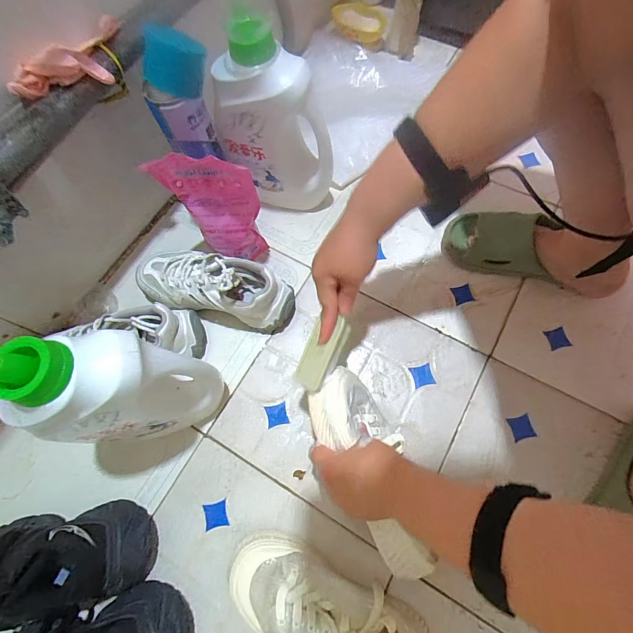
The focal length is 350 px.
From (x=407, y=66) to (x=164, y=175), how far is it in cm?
54.6

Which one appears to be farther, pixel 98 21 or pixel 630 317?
pixel 630 317

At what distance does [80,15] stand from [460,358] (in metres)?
0.617

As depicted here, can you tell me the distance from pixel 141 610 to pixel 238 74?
2.026 ft

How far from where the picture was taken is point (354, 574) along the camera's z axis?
0.426 metres

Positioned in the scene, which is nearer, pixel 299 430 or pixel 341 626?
pixel 341 626

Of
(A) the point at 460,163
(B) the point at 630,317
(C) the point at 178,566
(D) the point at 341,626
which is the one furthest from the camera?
(B) the point at 630,317

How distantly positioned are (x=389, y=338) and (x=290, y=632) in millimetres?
372

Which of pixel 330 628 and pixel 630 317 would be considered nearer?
pixel 330 628

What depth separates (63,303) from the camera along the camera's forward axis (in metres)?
0.548

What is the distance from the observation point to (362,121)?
64.0 cm

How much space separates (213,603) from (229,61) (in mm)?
656

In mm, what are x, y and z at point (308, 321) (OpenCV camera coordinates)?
(-13, 7, 550)

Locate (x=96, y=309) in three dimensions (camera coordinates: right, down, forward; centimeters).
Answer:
(-35.7, -1.1, 56.8)

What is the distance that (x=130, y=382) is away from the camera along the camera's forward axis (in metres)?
0.314

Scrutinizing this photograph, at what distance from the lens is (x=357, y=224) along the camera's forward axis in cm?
33.8

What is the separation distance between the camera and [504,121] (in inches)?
10.66

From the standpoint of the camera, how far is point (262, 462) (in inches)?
19.06

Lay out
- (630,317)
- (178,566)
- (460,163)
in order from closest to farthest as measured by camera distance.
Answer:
(460,163) < (178,566) < (630,317)

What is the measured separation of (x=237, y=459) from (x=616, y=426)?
51.5 centimetres

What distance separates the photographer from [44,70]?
0.354 metres

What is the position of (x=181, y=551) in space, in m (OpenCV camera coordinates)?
(-0.173, 0.302, 0.449)

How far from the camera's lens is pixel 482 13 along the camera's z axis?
0.779 m
